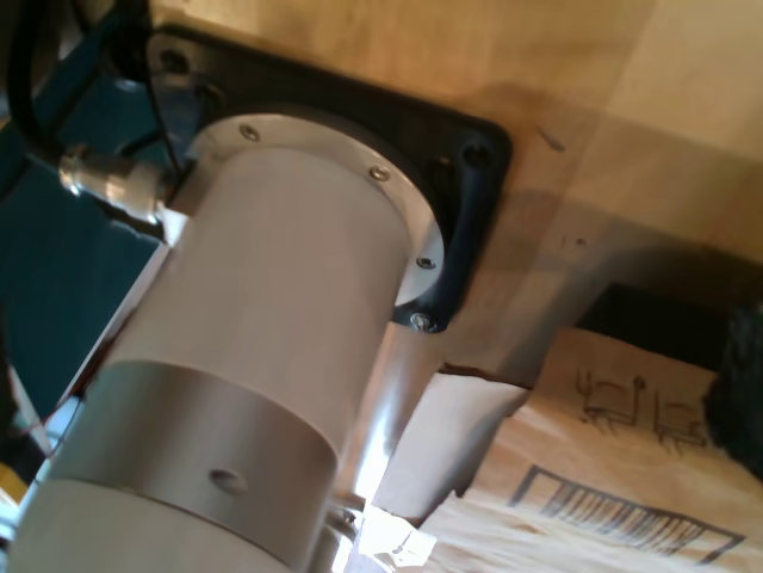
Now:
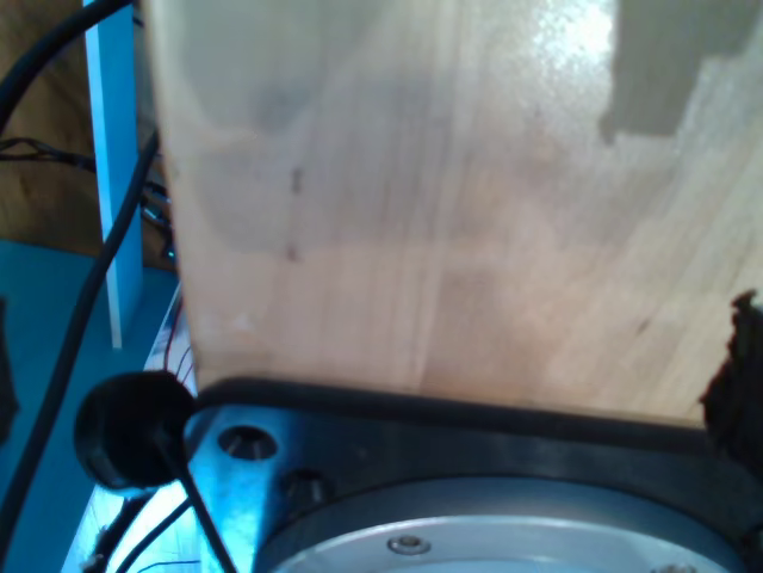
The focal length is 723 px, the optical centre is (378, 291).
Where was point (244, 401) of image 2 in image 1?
[171, 35]
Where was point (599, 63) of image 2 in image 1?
out of view
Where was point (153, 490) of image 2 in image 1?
[133, 83]
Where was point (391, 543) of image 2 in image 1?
[242, 131]
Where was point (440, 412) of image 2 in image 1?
[267, 59]
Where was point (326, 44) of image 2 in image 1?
out of view
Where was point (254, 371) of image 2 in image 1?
[178, 20]
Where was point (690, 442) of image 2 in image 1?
[388, 97]
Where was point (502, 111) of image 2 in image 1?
out of view
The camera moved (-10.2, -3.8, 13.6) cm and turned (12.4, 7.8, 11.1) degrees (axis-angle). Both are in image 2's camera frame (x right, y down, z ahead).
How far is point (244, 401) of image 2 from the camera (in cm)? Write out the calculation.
In image 1: (171, 35)
Lens distortion: small
With the camera's turn undone = (171, 35) rotated by (-12.4, -7.8, -11.1) degrees = (41, 245)
Disparity in x = 41 − 244 = -203 px
Pixels from centre = 41 − 378 = -337 px
Depth = (focal length × move right − pixels from centre × move ahead) / disparity = (723 × (-10.2) − (-337) × 13.6) / (-203) = (-7374.6 − (-4583.2)) / (-203) = -2791.4 / (-203) = 13.8 cm
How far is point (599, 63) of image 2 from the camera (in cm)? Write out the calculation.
In image 1: out of view, so can't triangulate
Depth ≈ 9.3 cm
